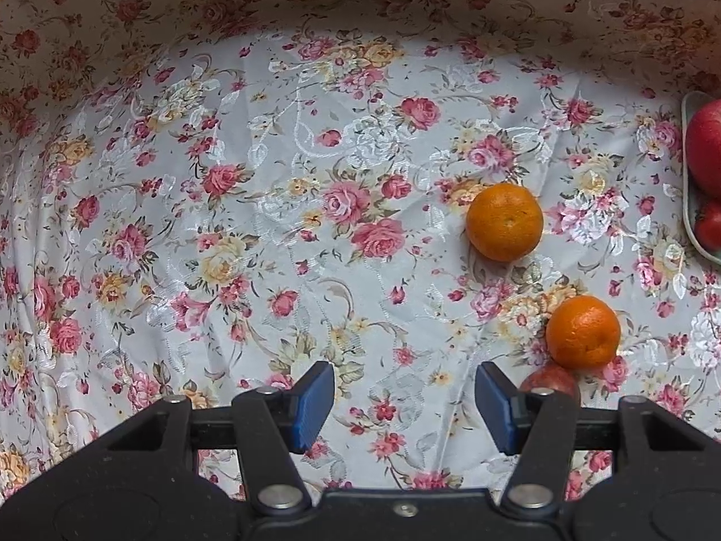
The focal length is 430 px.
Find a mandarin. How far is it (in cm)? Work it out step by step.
Pixel: (503, 215)
Edge pixels: (470, 241), (538, 203)
Size in the image = √((538 − 470)² + (241 − 203)²) = 78 px
Physical size ≈ 4.3 cm
Distance from the camera = focal length × physical size ÷ size in the image = 430 × 4.3 ÷ 78 = 23.7 cm
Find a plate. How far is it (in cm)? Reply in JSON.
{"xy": [692, 197], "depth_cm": 25.8}
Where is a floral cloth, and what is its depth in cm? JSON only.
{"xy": [227, 128], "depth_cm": 25.7}
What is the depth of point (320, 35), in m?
0.273
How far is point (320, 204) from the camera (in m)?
0.248
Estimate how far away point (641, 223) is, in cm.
25.7
